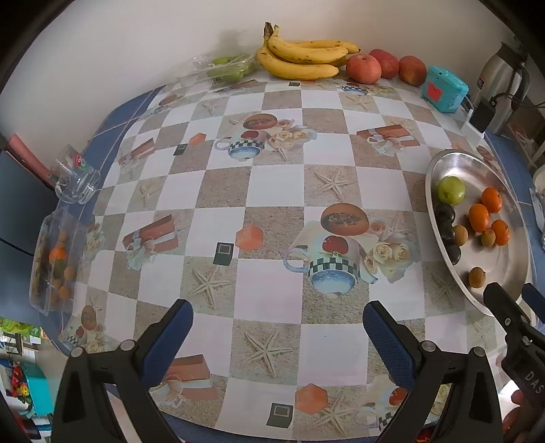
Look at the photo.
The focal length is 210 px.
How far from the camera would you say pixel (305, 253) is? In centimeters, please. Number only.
21.0
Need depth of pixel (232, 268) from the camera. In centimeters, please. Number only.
21.4
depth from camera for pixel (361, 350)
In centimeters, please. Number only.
16.9
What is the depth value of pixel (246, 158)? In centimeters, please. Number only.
26.6
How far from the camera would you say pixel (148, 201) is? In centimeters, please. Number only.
26.5
